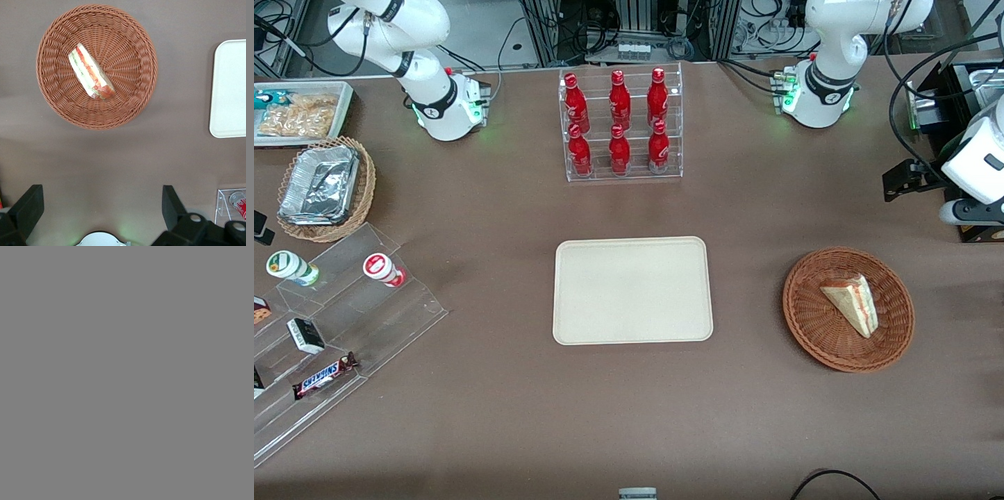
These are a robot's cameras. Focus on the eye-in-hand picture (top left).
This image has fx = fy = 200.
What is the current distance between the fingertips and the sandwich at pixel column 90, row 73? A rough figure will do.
Approximately 0.33m.
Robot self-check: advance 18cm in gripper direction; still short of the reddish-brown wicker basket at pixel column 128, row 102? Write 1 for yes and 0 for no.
1
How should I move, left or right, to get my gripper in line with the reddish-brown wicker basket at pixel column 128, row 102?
Right.
